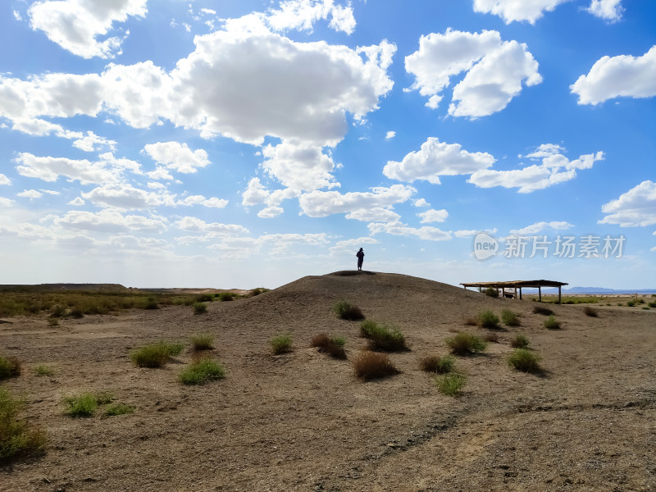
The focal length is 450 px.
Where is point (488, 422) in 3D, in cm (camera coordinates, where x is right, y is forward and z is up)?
(266, 751, -293)

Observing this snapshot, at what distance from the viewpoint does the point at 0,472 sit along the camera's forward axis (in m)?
5.46

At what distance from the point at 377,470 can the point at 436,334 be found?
13476 millimetres

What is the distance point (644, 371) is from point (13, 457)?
511 inches

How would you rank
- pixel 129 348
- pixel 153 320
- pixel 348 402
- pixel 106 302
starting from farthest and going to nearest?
pixel 106 302 → pixel 153 320 → pixel 129 348 → pixel 348 402

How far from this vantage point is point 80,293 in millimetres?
71938

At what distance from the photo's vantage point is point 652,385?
939 cm

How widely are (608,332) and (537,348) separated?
23.3 feet

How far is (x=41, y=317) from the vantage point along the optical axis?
28969 millimetres

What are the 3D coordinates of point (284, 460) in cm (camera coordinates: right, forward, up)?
(-58, 604, -286)

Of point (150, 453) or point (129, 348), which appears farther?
point (129, 348)

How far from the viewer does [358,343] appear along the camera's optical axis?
16.2m

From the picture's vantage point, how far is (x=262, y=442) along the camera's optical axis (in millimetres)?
6727

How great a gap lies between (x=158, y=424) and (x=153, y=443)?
0.84 metres

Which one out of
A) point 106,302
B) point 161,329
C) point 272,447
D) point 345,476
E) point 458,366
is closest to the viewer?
point 345,476

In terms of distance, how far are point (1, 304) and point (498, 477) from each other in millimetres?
37837

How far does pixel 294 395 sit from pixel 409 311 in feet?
51.9

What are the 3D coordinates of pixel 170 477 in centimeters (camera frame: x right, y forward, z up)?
(-192, 552, -283)

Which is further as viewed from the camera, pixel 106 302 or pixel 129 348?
pixel 106 302

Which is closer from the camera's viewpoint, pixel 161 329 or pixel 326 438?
pixel 326 438

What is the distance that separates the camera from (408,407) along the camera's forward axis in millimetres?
8414

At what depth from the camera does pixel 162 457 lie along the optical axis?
6.13 m

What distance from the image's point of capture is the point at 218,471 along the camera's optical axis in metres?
5.69
